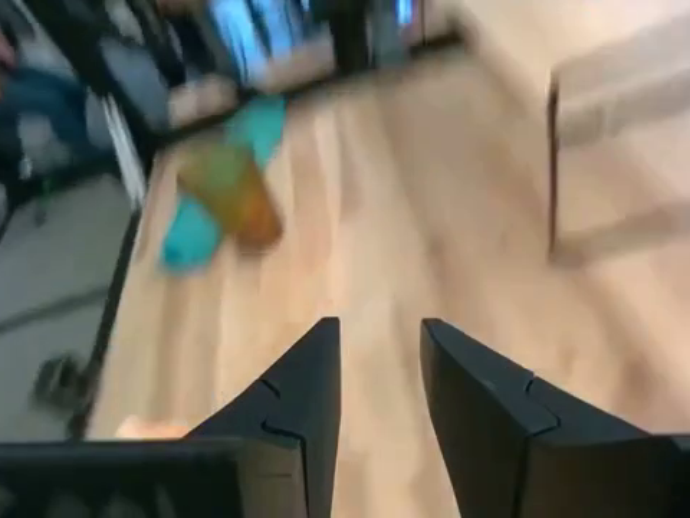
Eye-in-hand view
depth from camera for pixel (174,249)
(Unit: inches)
22.3 inches.
How far are pixel (367,302) and pixel (684,383) from each other (inches)?
10.1 inches.
Tell me whether pixel (367,302) is closer to the camera than pixel (549,338). Write 1 for yes and 0 for no.
0
